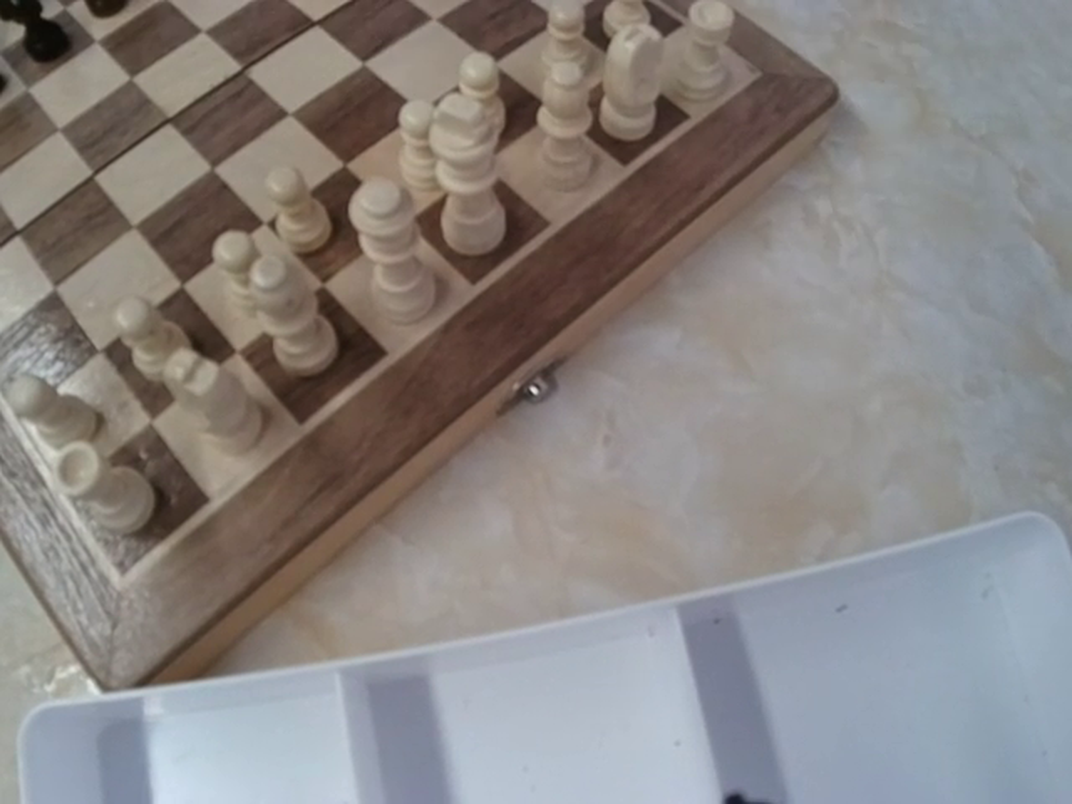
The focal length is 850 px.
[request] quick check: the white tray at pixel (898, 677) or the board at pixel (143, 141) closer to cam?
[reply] That would be the white tray.
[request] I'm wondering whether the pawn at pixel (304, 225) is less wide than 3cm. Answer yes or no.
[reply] yes
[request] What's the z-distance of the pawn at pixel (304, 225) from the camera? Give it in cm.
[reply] The pawn at pixel (304, 225) sits about 23cm away.
